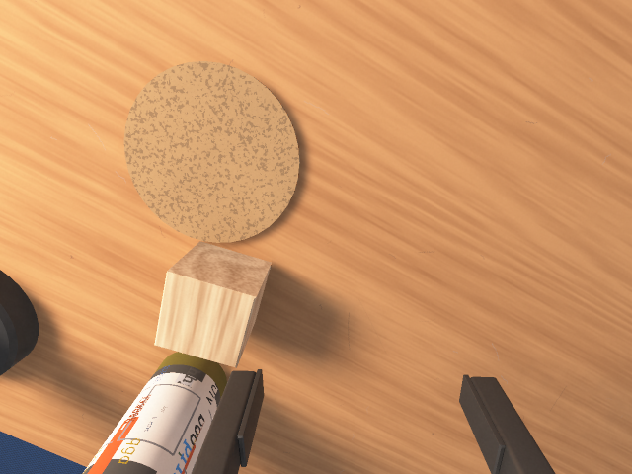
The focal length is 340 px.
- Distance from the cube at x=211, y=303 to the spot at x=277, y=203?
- 6.7 centimeters.
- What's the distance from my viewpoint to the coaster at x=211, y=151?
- 19.1 centimeters.
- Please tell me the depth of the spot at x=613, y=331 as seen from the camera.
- 21.9 centimeters.
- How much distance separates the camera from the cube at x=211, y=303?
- 17.3 centimeters.
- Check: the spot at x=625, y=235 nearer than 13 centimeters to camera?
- No.
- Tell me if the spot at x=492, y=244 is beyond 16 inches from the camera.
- No.
